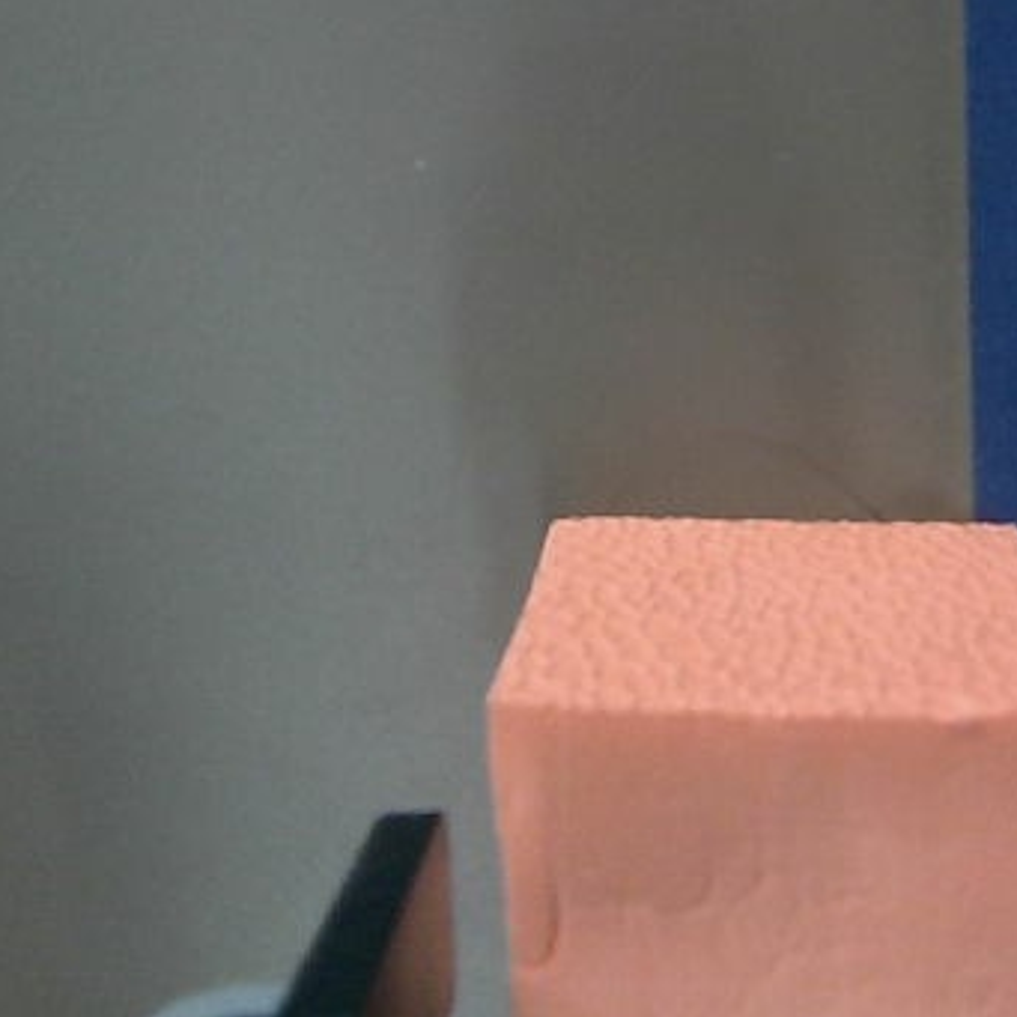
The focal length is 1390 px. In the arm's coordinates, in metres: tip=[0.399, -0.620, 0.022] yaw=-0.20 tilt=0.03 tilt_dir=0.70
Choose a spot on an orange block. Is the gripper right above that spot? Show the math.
Orange block: pixel (824, 770)
Where the gripper would land: (810, 855)
Error right in the picture ≈ -0.002 m
Error up in the picture ≈ 0.026 m
Picture right, in the arm's axes = (cos(yaw), sin(yaw)) = (cos(-0.20), sin(-0.20)) = (0.980, -0.199)
Picture up, in the arm's axes = (-sin(yaw), cos(yaw)) = (0.199, 0.980)
Move = error right × picture right + error up × picture up = -0.002 × (0.980, -0.199) + 0.026 × (0.199, 0.980) = (0.003, 0.026) m
Target = tip + move = (0.399, -0.620) + (0.003, 0.026) = (0.402, -0.594) m
Distance to move = √(0.003² + 0.026²) = 0.026 m
Lined up (within 0.02 m)? 0.026 ≥ 0.02, so no
